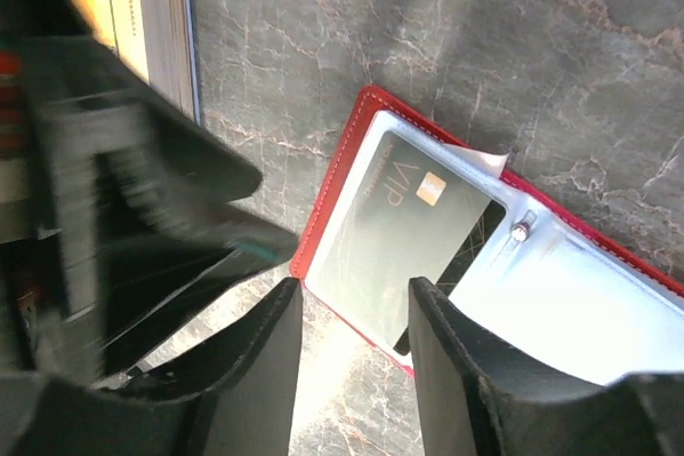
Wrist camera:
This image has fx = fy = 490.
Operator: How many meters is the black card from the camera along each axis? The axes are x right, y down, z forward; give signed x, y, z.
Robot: (0.021, -0.004, 0.193)
